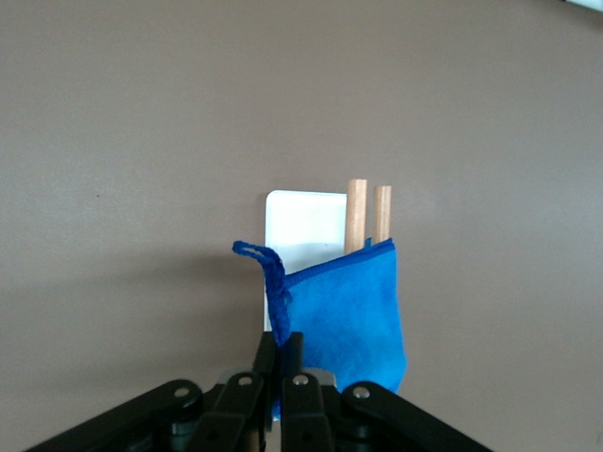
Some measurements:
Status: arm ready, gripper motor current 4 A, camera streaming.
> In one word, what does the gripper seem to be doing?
Grasping
> Hey, which is nearer the camera, the spot at pixel (33, 153) or the rods at (355, 212)? Reply in plain English.
The rods at (355, 212) are nearer.
> The spot at (304, 226) farther than the towel at (348, 315) by? Measure in millimetres. Roughly is fine. Reply in plain English.
It's 143 millimetres farther away.
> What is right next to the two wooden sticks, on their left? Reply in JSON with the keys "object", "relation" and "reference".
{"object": "white flat item with rounded corners", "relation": "next to", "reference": "two wooden sticks"}
> Please tell me the depth of the spot at pixel (428, 153) as seen from the camera. Measure in millimetres. Roughly is fine. Reply in plain English.
Maybe 470 millimetres.
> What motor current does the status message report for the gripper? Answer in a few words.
4 A
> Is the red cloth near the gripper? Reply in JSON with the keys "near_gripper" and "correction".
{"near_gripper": true, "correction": "The cloth near the gripper is blue, not red."}
